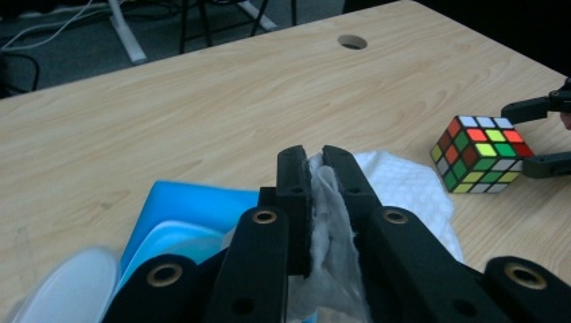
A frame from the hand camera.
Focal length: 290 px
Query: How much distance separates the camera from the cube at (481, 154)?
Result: 0.256 meters, roughly.
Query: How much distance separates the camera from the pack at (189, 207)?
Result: 0.186 meters, roughly.
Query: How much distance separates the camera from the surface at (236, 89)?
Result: 0.378 meters, roughly.
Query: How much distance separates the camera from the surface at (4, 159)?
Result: 0.281 meters, roughly.
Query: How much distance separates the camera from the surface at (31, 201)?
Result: 0.255 meters, roughly.
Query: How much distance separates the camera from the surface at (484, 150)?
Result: 0.259 meters, roughly.
